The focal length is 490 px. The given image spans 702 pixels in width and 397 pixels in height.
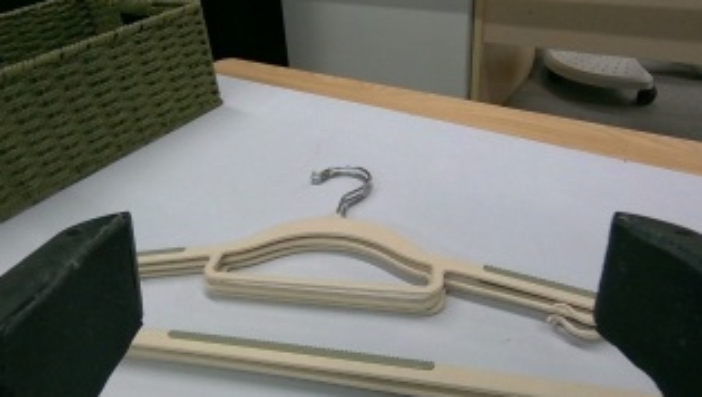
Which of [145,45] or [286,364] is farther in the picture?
[145,45]

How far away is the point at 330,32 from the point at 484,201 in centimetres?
148.1

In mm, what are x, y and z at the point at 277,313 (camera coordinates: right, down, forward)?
(-46, 72, 300)

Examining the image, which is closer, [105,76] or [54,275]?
[54,275]

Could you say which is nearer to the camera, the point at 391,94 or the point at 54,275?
the point at 54,275

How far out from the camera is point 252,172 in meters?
0.442

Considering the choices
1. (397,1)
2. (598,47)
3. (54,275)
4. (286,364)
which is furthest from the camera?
(397,1)

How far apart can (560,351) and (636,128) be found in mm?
1626

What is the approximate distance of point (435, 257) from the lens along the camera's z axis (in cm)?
32.1

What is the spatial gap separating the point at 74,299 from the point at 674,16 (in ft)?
4.944

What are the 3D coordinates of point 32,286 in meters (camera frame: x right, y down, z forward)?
(-0.044, 0.012, 0.064)

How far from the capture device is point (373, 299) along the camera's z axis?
0.299 meters

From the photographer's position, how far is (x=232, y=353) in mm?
272

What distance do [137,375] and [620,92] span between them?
6.546ft

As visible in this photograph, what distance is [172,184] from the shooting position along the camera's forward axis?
0.439m

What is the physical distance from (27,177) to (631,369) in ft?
1.553

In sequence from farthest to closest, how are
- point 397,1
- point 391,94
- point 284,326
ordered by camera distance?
point 397,1, point 391,94, point 284,326

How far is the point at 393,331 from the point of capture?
28.3 cm

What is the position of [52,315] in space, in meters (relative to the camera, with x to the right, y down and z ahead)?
(-0.041, 0.016, 0.064)

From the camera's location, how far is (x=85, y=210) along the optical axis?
0.414m

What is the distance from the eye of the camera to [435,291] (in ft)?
0.969

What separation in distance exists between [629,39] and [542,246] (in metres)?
1.240

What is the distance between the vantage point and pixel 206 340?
282 mm
